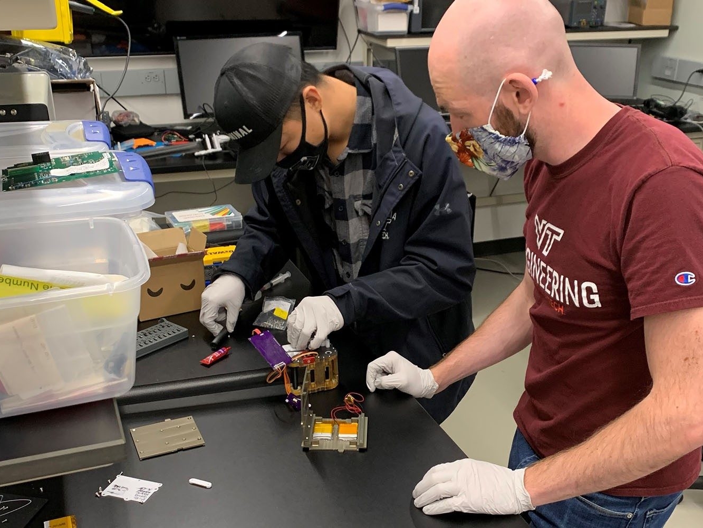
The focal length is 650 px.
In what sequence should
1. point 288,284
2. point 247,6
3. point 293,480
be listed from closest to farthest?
point 293,480 < point 288,284 < point 247,6

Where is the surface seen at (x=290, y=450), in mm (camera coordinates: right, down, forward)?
(-99, 305, 1071)

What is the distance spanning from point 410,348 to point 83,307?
84 cm

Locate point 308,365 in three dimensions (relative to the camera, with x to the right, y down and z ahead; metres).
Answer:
(-0.08, 0.19, 1.19)

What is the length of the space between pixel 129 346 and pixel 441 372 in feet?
2.17

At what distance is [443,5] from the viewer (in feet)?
10.5

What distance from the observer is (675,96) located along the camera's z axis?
3601 millimetres

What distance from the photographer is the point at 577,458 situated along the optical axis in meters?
0.93

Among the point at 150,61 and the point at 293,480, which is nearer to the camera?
the point at 293,480

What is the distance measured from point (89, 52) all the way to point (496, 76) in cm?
263

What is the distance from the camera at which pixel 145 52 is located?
3.14 m

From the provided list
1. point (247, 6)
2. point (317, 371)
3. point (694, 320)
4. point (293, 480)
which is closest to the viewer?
point (694, 320)

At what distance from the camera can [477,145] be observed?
1.09 m

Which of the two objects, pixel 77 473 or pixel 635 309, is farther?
pixel 77 473

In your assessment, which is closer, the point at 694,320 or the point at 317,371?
the point at 694,320

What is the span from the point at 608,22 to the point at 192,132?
2401mm

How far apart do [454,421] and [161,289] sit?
1472 millimetres

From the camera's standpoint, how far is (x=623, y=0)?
3.66 meters

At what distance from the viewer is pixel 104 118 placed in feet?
8.99

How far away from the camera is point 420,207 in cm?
140

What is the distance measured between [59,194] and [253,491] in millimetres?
521

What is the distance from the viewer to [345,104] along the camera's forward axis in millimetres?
1465

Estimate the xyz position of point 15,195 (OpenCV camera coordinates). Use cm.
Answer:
(-48, -10, 94)
